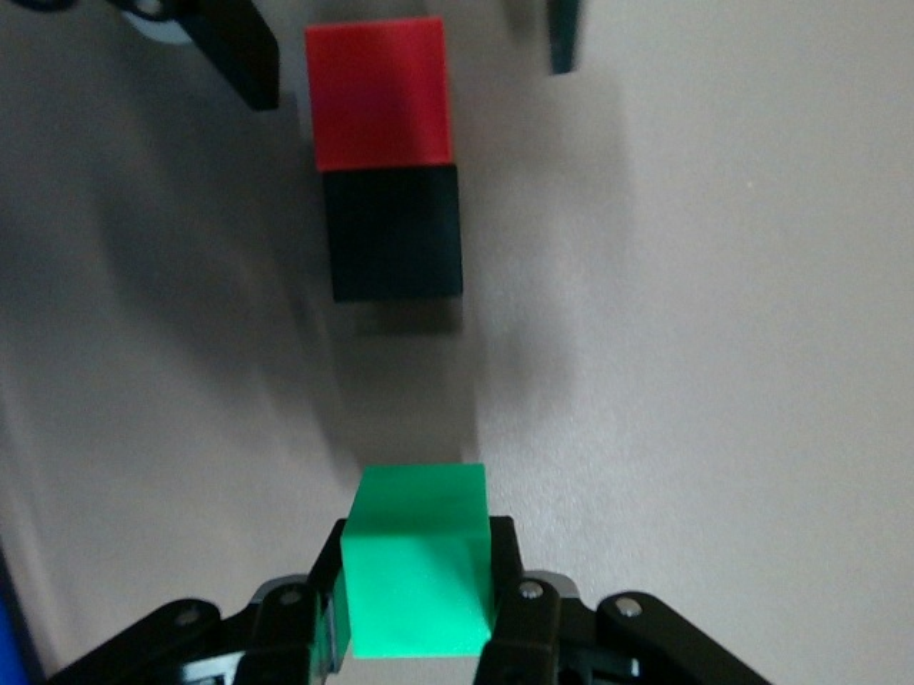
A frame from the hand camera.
The estimate for the length of the bright green cube seen at column 417, row 535 is 47 mm.
The bright green cube seen at column 417, row 535 is roughly 33 mm across.
